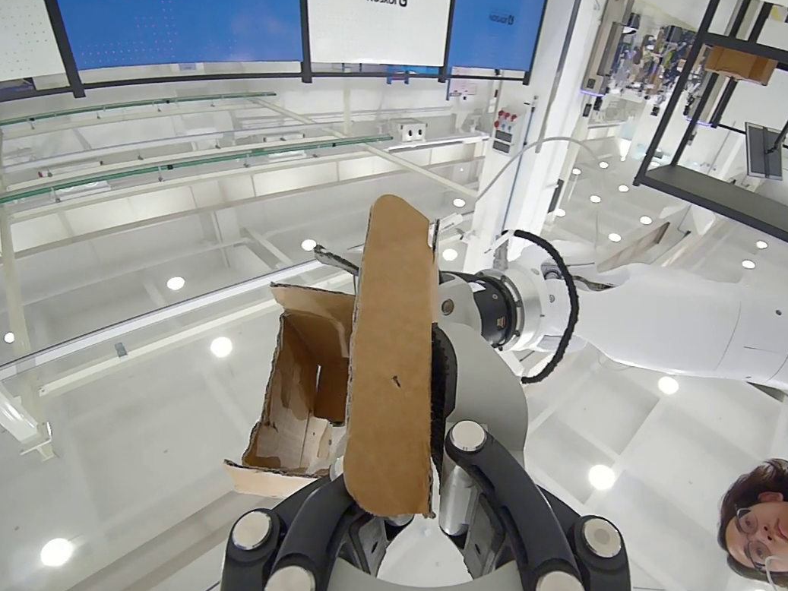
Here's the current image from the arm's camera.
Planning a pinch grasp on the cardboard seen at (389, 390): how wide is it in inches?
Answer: 0.8 in
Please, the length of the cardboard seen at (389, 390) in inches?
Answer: 3.4 in
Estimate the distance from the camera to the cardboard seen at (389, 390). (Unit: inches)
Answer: 3.5 in
